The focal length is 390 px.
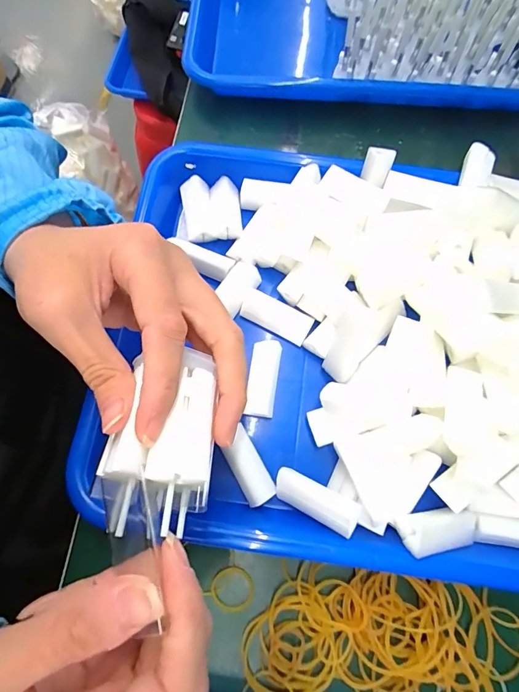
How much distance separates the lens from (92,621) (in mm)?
118

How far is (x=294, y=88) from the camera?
300 mm

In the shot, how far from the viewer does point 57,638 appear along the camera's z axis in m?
0.114

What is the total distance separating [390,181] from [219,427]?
0.195 metres

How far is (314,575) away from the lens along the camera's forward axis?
0.722 ft

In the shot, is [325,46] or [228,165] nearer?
[228,165]

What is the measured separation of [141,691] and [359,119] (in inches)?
14.67

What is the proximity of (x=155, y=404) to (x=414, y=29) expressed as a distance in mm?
377

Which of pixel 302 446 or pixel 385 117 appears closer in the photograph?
pixel 302 446

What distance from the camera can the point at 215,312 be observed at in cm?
17.3

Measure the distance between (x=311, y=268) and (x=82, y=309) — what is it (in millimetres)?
141

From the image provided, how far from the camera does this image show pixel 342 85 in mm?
296

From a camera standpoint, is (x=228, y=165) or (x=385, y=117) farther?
(x=385, y=117)

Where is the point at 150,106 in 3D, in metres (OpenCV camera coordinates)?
(-0.183, -0.405, 0.657)

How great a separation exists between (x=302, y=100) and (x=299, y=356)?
0.726 feet

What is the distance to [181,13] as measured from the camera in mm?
678

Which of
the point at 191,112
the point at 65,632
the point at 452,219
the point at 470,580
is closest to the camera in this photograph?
the point at 65,632

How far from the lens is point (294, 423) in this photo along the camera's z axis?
237mm

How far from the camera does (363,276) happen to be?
0.774ft

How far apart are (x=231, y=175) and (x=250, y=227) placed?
1.72 inches

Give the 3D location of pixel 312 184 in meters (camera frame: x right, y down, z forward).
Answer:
(0.035, -0.108, 0.261)

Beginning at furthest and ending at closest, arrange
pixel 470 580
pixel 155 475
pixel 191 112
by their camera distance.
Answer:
pixel 191 112
pixel 470 580
pixel 155 475

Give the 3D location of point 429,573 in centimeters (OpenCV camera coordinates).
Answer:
(8.4, 11.3, 19.3)
